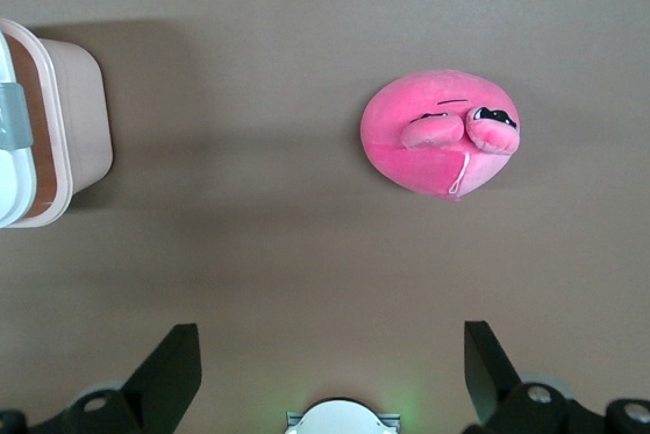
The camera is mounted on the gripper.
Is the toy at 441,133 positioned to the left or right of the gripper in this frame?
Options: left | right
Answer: right
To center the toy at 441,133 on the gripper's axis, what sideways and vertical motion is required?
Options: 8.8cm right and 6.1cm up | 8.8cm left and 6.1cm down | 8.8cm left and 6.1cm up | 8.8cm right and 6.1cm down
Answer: 8.8cm right and 6.1cm up
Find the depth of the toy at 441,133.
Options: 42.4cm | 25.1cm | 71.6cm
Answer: 42.4cm
